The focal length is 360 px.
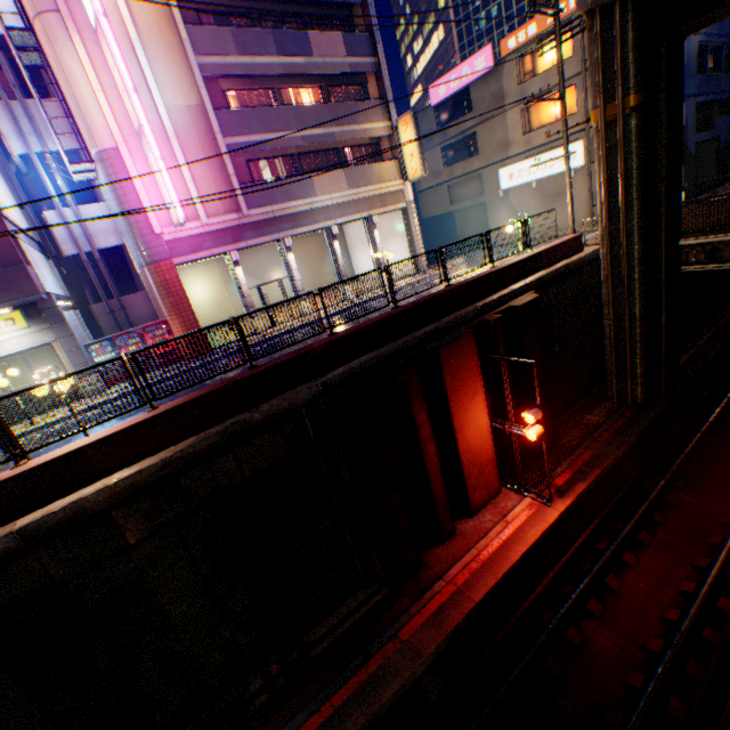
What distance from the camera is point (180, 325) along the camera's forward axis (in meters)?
17.0

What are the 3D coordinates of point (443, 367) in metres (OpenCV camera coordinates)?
(2.21, 0.08, 10.32)

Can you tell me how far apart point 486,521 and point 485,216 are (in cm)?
3150

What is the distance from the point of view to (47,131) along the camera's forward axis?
17.1 metres

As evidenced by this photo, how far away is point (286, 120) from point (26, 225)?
1344 centimetres

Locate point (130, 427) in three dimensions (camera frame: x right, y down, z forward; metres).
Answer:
(-4.61, 1.22, 7.18)

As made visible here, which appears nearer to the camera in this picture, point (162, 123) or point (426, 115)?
point (162, 123)

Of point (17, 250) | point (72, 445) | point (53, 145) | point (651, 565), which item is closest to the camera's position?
point (72, 445)

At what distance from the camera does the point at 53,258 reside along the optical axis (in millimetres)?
19016

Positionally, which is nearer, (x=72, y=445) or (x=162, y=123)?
(x=72, y=445)

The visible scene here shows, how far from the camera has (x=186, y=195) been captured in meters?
16.2

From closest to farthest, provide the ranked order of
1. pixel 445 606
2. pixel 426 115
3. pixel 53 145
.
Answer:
pixel 445 606 → pixel 53 145 → pixel 426 115

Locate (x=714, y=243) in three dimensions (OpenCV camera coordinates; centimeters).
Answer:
(1248, -434, 1303)

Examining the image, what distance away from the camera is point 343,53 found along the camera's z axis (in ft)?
63.0

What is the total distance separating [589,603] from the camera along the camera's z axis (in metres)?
9.63

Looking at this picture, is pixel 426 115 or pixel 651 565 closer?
pixel 651 565

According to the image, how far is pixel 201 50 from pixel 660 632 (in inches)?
1001

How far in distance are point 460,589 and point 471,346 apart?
6.69 metres

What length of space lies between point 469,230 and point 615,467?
98.2ft

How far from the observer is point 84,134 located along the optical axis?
1458 cm

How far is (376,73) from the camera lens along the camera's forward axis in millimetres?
20500

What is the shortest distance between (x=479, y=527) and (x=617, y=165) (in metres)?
12.8

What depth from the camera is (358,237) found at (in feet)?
92.3
